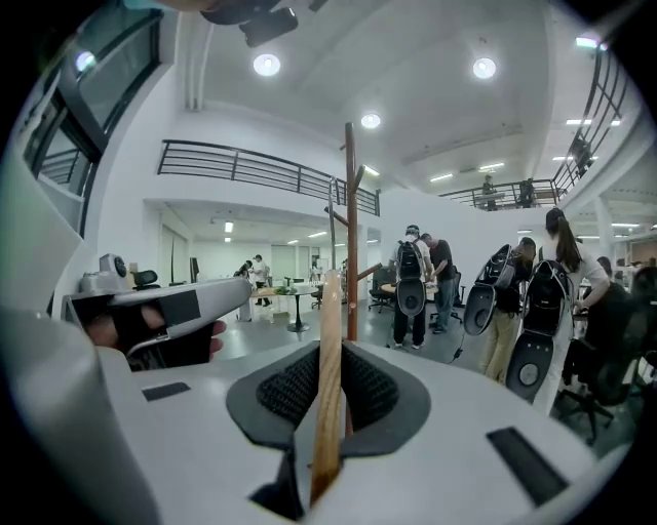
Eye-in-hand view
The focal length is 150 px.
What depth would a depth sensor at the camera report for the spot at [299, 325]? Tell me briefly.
Its depth is about 2.95 metres.
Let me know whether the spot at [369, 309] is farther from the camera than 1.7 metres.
yes
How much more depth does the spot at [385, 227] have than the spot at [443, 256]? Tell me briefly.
That's about 3.02 metres.
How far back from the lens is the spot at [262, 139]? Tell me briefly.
That's 3.20 metres.
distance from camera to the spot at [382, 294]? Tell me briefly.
Maybe 4.05 metres.
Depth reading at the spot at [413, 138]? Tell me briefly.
The depth is 4.00 metres.
